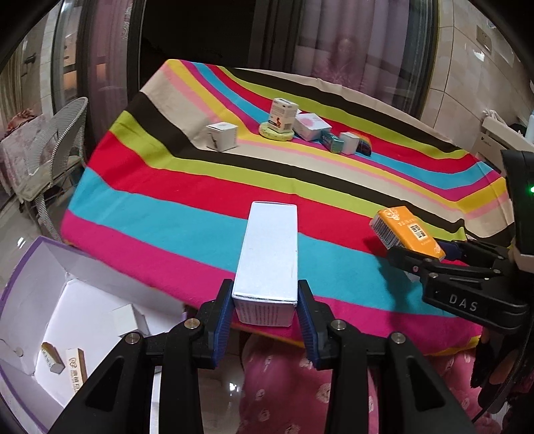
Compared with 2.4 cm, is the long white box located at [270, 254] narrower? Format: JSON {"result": false}
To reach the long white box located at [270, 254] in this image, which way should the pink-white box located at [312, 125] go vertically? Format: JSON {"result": "down"}
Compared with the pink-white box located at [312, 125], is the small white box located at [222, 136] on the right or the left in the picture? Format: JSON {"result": "left"}
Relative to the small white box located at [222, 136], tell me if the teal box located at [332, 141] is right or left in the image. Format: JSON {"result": "right"}
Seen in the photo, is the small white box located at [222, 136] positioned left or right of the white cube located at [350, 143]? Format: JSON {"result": "left"}
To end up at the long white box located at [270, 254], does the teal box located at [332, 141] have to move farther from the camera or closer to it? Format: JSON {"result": "closer"}
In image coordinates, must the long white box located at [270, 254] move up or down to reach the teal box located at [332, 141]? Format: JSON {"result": "up"}
